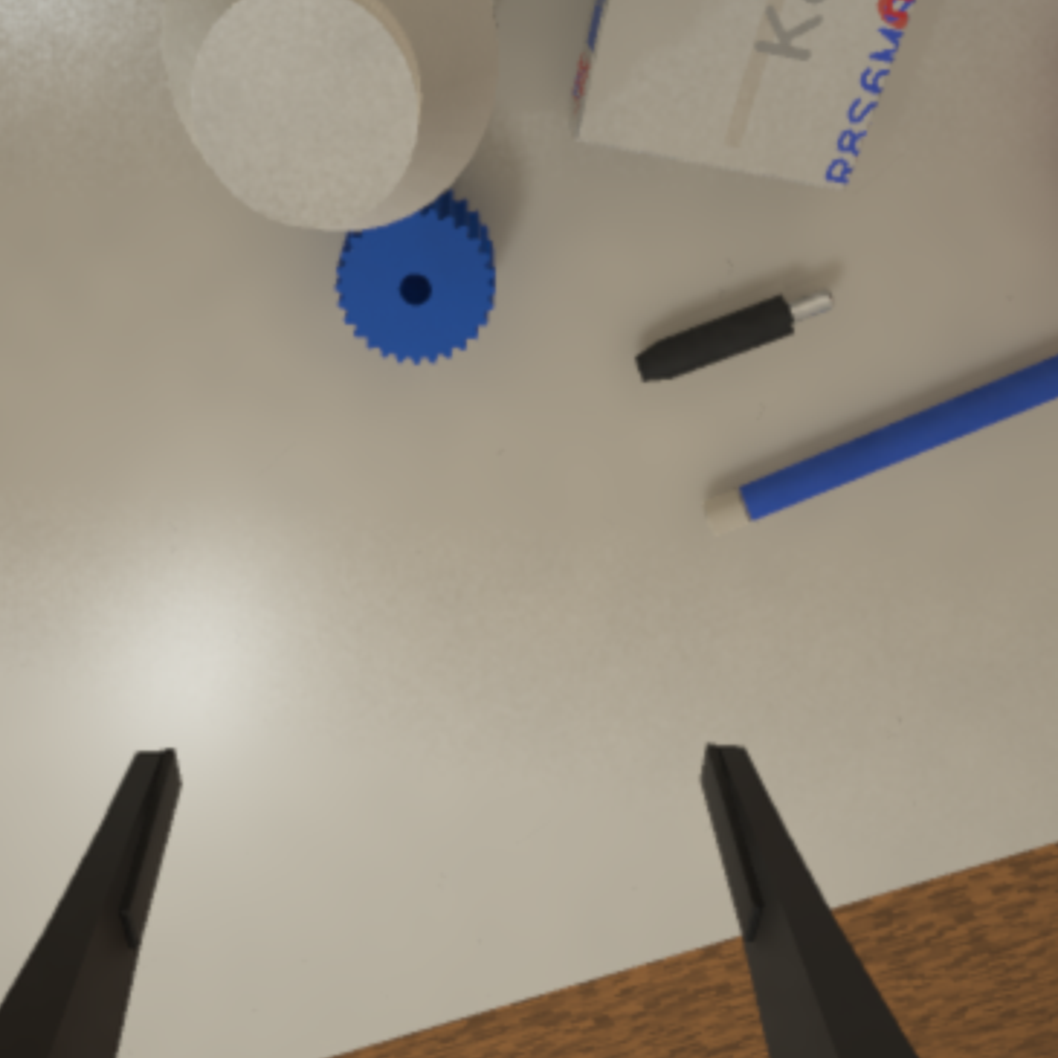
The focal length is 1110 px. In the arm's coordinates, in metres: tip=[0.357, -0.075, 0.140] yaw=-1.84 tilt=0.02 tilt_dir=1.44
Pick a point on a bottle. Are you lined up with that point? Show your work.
Bottle: pixel (331, 59)
Where the gripper would land: (454, 295)
Error right in the picture ≈ -0.014 m
Error up in the picture ≈ 0.066 m
Picture right, in the arm's axes = (cos(yaw), sin(yaw)) = (cos(-1.84), sin(-1.84)) = (-0.266, -0.964)
Picture up, in the arm's axes = (-sin(yaw), cos(yaw)) = (0.964, -0.266)
Move = error right × picture right + error up × picture up = -0.014 × (-0.266, -0.964) + 0.066 × (0.964, -0.266) = (0.067, -0.004) m
Goal = tip + move = (0.357, -0.075) + (0.067, -0.004) = (0.424, -0.079) m
Distance to move = √(0.067² + (-0.004)²) = 0.067 m
Lined up (within 0.02 m)? 0.067 ≥ 0.02, so no
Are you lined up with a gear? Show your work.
Gear: pixel (413, 302)
Where the gripper would land: (454, 295)
Error right in the picture ≈ -0.010 m
Error up in the picture ≈ -0.003 m
Picture right, in the arm's axes = (cos(yaw), sin(yaw)) = (cos(-1.84), sin(-1.84)) = (-0.266, -0.964)
Picture up, in the arm's axes = (-sin(yaw), cos(yaw)) = (0.964, -0.266)
Move = error right × picture right + error up × picture up = -0.010 × (-0.266, -0.964) + (-0.003) × (0.964, -0.266) = (0.000, 0.010) m
Goal = tip + move = (0.357, -0.075) + (0.000, 0.010) = (0.357, -0.065) m
Distance to move = √(0.000² + 0.010²) = 0.010 m
Lined up (within 0.02 m)? 0.010 < 0.02, so yes
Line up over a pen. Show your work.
Pen: pixel (905, 439)
Where the gripper would land: (454, 295)
Error right in the picture ≈ 0.119 m
Error up in the picture ≈ -0.043 m
Picture right, in the arm's axes = (cos(yaw), sin(yaw)) = (cos(-1.84), sin(-1.84)) = (-0.266, -0.964)
Picture up, in the arm's axes = (-sin(yaw), cos(yaw)) = (0.964, -0.266)
Move = error right × picture right + error up × picture up = 0.119 × (-0.266, -0.964) + (-0.043) × (0.964, -0.266) = (-0.073, -0.103) m
Goal = tip + move = (0.357, -0.075) + (-0.073, -0.103) = (0.284, -0.178) m
Distance to move = √((-0.073)² + (-0.103)²) = 0.126 m
Already lined up (within 0.02 m)? 0.126 ≥ 0.02, so no
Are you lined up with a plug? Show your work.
Plug: pixel (729, 334)
Where the gripper would land: (454, 295)
Error right in the picture ≈ 0.068 m
Error up in the picture ≈ -0.014 m
Picture right, in the arm's axes = (cos(yaw), sin(yaw)) = (cos(-1.84), sin(-1.84)) = (-0.266, -0.964)
Picture up, in the arm's axes = (-sin(yaw), cos(yaw)) = (0.964, -0.266)
Move = error right × picture right + error up × picture up = 0.068 × (-0.266, -0.964) + (-0.014) × (0.964, -0.266) = (-0.032, -0.062) m
Goal = tip + move = (0.357, -0.075) + (-0.032, -0.062) = (0.325, -0.137) m
Distance to move = √((-0.032)² + (-0.062)²) = 0.070 m
Lined up (within 0.02 m)? 0.070 ≥ 0.02, so no
